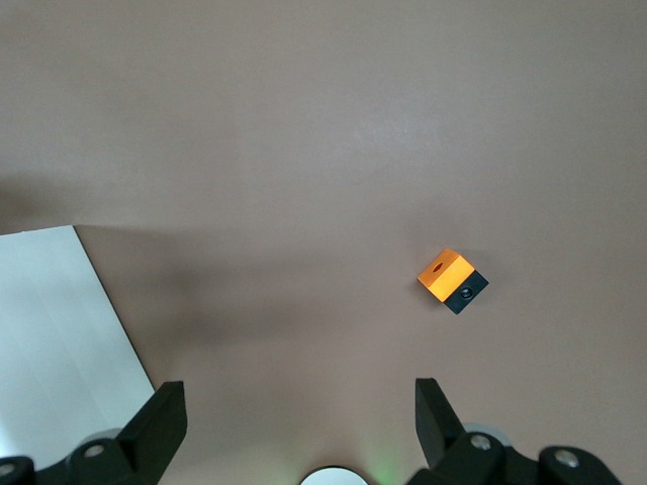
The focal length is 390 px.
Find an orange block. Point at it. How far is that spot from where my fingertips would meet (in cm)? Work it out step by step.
Where the fingertips would meet: at (300, 386), depth ≈ 16.4 cm
Orange block: at (450, 268), depth ≈ 59.0 cm
Ahead = object depth − fingertip depth = 59.0 − 16.4 = 42.6 cm
Right of the fingertips ≈ 19.8 cm
Down from the fingertips ≈ -2.3 cm
Straight-line distance = √(ahead² + right² + down²) = √(42.6² + 19.8² + (-2.3)²) = 47.0 cm
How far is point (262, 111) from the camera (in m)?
0.628
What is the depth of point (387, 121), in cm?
62.8
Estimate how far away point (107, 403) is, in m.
0.578
